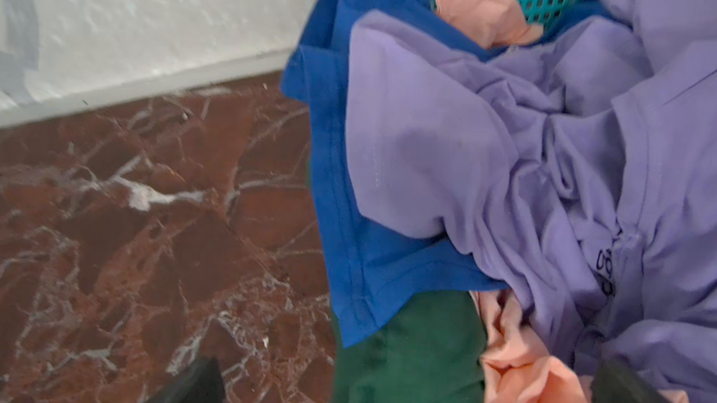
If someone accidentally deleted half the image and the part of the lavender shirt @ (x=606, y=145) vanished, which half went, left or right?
right

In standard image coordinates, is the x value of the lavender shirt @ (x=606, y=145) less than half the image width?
no

